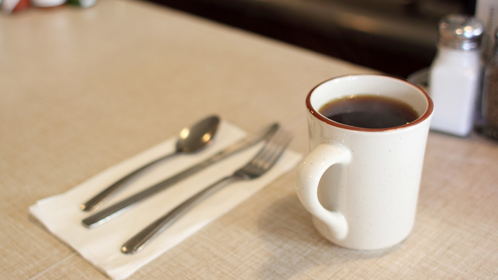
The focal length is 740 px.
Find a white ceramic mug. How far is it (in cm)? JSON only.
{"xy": [363, 165], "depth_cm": 47.6}
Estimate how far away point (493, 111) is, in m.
0.613
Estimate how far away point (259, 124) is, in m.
0.658
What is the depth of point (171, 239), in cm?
52.7
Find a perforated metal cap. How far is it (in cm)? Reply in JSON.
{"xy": [460, 32], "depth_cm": 59.0}
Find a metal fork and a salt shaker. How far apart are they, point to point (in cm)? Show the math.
Metal fork: at (239, 175), depth ≈ 58.0 cm
Salt shaker: at (456, 75), depth ≈ 60.4 cm
Difference across the image ≈ 19.5 cm
Depth difference = 60.4 - 58.0 = 2.4 cm
Straight-line distance = √(difference across the image² + depth difference²) = √(19.5² + 2.4²) = 19.6 cm
